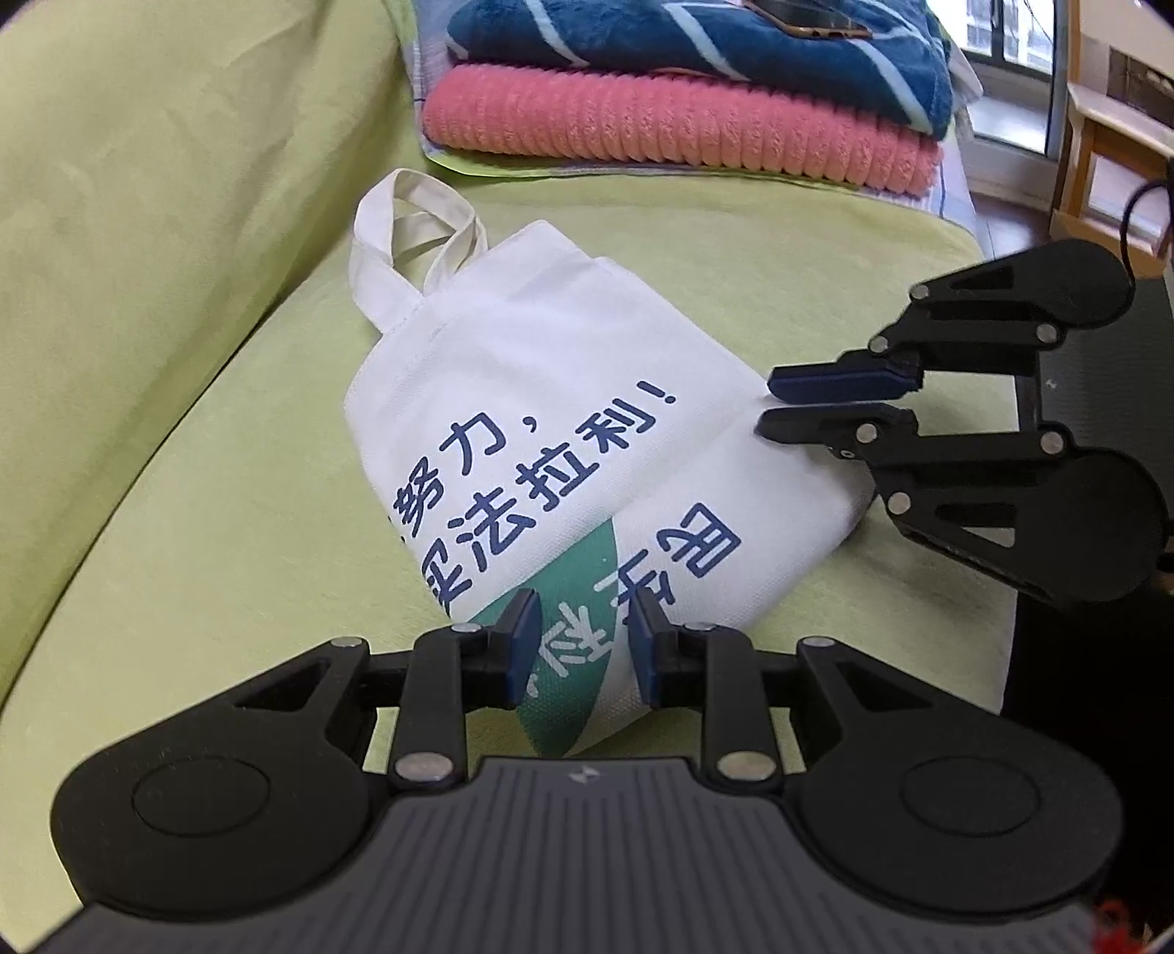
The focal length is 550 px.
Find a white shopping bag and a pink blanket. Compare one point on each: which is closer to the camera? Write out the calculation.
White shopping bag: pixel (548, 428), depth ≈ 19.8 cm
Pink blanket: pixel (515, 111), depth ≈ 42.5 cm
Comparison: 19.8 < 42.5
Closer to the camera: white shopping bag
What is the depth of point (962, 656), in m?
0.160
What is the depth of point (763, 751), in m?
0.064
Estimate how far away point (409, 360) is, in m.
0.229
